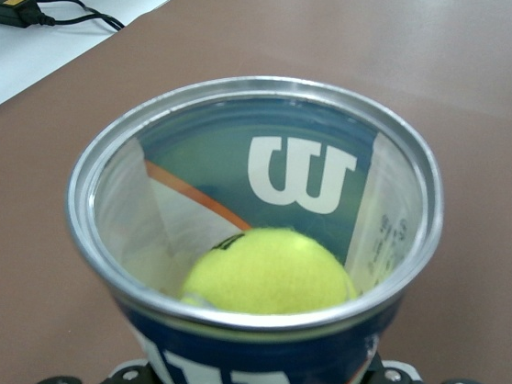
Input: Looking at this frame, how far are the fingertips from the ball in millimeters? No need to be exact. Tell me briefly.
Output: 46 millimetres from the fingertips.
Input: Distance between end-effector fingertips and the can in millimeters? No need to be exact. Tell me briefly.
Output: Roughly 92 millimetres.
